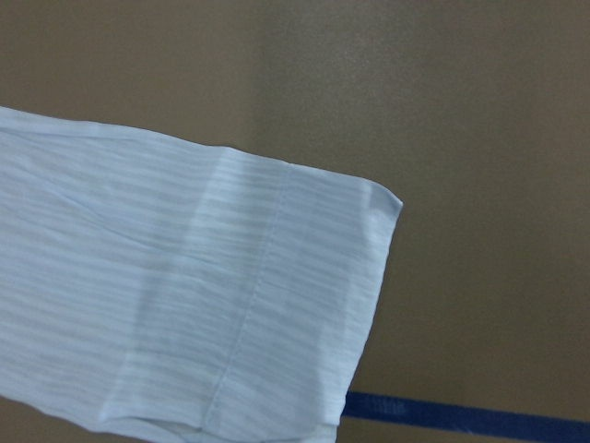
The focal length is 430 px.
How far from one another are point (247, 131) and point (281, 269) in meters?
0.06

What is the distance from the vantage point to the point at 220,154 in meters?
0.18

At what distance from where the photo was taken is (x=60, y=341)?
17.5 cm

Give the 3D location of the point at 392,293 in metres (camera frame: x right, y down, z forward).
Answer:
(0.039, 0.029, 0.172)

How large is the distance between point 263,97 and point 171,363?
0.381 feet

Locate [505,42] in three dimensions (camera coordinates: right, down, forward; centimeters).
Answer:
(8.8, -7.5, 17.9)

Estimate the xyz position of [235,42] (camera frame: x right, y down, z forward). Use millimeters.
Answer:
(-26, -77, 185)

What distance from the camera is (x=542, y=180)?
0.567 feet

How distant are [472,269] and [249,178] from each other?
9.8 centimetres

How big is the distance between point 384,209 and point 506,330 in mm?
67

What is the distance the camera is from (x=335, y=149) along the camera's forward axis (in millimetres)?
178

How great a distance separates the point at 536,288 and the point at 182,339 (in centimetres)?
14.3

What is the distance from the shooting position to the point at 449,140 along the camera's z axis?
17.6 centimetres

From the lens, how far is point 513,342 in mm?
167

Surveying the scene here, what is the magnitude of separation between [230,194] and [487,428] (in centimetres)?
13.7

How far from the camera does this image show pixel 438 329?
0.555 feet

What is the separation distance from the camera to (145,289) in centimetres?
17.6

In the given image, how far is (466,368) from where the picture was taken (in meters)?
0.17
